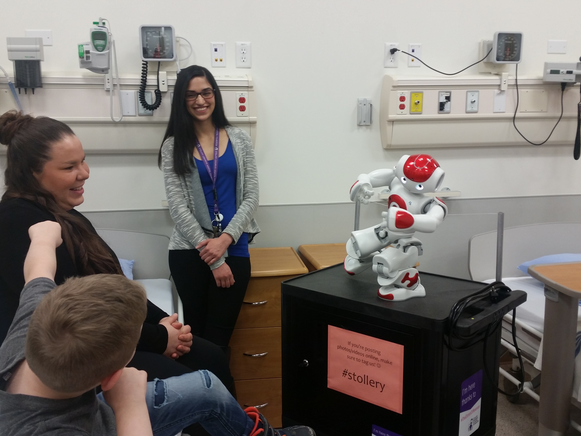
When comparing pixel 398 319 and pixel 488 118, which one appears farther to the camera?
pixel 488 118

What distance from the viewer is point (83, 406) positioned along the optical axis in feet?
2.87

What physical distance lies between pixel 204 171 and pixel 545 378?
153 centimetres

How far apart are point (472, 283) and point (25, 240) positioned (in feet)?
3.82

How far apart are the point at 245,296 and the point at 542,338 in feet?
3.78

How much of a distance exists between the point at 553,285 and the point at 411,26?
1507 mm

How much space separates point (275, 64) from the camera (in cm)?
241

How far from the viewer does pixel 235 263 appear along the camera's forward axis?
206cm

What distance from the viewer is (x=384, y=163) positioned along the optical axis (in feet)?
8.54

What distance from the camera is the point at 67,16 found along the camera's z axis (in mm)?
2214

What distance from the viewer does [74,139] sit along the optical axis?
4.24 feet

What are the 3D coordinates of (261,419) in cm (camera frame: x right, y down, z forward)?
(-8, 57, 139)

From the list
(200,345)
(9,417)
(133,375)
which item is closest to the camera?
(9,417)

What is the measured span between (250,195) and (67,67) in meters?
1.05

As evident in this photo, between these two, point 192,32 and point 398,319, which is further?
point 192,32

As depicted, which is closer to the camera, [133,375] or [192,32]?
[133,375]

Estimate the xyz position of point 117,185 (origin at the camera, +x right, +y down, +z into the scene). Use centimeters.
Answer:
(-85, -16, 238)

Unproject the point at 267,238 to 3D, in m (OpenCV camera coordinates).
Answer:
(-0.12, 0.11, 2.56)

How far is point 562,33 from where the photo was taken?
8.55 ft

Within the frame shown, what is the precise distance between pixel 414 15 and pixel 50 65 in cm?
178

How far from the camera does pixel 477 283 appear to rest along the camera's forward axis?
137 centimetres

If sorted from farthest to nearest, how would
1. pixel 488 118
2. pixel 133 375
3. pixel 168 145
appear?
pixel 488 118
pixel 168 145
pixel 133 375

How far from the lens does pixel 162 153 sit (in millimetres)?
2104
